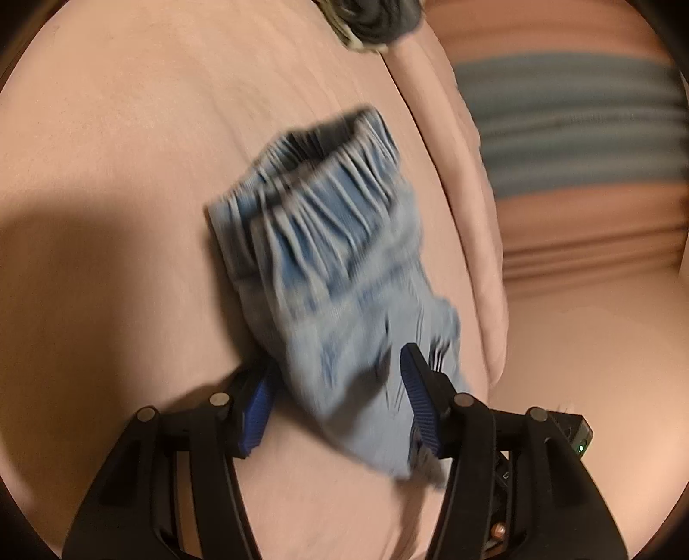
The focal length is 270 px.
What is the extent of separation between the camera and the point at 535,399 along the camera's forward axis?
1.061 m

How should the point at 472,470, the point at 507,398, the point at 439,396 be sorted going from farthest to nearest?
the point at 507,398 → the point at 439,396 → the point at 472,470

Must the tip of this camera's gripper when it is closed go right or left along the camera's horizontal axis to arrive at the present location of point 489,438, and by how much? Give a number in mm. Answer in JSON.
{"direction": "right", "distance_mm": 38}

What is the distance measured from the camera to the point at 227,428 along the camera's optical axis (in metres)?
0.063

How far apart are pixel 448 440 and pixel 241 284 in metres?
0.090

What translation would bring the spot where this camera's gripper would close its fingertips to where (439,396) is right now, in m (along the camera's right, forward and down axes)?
(0.032, -0.054, 0.002)

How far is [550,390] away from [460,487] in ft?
5.273

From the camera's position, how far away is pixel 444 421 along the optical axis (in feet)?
0.217

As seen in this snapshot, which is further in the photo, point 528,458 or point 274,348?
point 274,348

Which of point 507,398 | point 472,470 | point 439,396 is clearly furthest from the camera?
point 507,398

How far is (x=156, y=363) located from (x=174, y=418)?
0.072ft

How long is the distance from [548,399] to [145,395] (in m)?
1.634

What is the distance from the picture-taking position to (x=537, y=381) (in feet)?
3.712

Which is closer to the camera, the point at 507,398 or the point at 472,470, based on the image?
the point at 472,470

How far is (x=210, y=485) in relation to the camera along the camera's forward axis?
3.9 centimetres

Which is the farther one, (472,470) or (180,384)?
(180,384)

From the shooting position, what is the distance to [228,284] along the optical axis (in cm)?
10.3

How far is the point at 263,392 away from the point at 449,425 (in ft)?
0.204

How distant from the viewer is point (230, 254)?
9.7 centimetres

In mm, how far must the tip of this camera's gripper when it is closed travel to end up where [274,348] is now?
42

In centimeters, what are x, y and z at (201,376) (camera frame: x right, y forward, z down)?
(-5.3, 8.6, 3.5)

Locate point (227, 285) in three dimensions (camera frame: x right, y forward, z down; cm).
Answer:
(-4.7, 10.3, 0.1)

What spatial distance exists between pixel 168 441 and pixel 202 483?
26mm

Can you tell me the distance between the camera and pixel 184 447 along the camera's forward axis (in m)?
0.056

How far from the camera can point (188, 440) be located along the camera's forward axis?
5.6cm

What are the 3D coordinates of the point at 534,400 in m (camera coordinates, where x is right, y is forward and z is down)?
(1.049, 1.065, 0.638)

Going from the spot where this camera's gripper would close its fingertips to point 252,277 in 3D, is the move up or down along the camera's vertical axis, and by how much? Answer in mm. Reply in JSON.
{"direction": "up", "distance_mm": 37}
